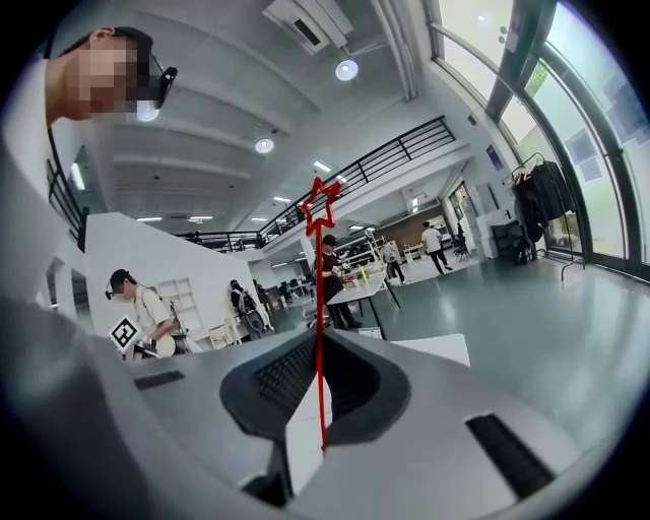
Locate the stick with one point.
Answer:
(319,345)

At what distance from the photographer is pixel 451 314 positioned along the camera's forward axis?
166.8cm

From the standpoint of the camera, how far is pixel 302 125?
14.668 ft

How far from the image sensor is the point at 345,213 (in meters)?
4.21

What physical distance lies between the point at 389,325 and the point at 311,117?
6.41 meters

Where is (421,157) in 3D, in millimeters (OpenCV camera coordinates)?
(2324, -2331, 2882)

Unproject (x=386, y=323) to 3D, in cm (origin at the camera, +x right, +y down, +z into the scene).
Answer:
(101.7, 107.8, 225.9)

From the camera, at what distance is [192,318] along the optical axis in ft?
8.58

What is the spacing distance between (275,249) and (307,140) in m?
4.18

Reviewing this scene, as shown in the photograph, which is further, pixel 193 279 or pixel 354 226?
pixel 354 226

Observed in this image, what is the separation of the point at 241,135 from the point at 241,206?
12.462 ft

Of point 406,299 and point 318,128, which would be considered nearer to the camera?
point 406,299

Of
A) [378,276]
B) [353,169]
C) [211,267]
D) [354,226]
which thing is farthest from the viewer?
[354,226]

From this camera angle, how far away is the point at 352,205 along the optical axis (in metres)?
4.07

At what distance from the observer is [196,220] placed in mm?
6873

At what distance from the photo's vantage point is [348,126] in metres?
3.96

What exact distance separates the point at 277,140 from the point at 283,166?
99.8 centimetres

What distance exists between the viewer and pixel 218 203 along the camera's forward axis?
6564 mm
